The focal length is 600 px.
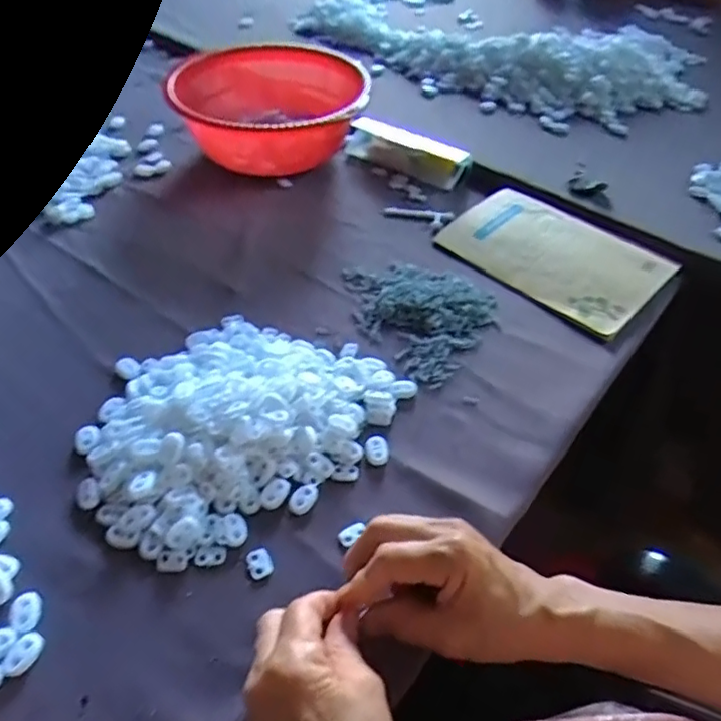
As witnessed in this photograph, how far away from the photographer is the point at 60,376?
48.9cm

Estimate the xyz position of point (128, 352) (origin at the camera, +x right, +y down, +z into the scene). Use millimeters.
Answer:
(-201, -7, 517)

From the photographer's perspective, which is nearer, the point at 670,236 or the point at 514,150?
the point at 670,236

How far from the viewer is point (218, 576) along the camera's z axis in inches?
14.99

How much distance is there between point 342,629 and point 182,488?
14.8 cm

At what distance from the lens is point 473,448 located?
0.459 metres

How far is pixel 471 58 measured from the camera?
909mm

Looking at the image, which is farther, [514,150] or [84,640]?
[514,150]

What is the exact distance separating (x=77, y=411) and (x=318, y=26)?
89.4cm

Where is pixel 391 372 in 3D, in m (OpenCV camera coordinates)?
(0.026, 0.010, 0.501)

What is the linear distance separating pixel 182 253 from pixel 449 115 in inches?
20.24

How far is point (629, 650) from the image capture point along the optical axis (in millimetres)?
324

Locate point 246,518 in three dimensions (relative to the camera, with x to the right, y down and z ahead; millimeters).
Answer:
(-77, 107, 407)

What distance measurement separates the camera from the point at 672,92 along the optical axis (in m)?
0.891

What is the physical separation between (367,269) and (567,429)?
0.829 feet

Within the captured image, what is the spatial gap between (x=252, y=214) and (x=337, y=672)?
502 millimetres

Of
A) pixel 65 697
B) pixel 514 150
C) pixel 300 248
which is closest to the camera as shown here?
pixel 65 697

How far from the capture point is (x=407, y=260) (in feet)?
2.010

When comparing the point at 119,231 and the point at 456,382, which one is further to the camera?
the point at 119,231

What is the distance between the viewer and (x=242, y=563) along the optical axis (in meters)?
0.386

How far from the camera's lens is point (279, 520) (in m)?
0.406

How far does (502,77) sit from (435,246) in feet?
1.301

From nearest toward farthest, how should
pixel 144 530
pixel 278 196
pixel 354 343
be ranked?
pixel 144 530
pixel 354 343
pixel 278 196
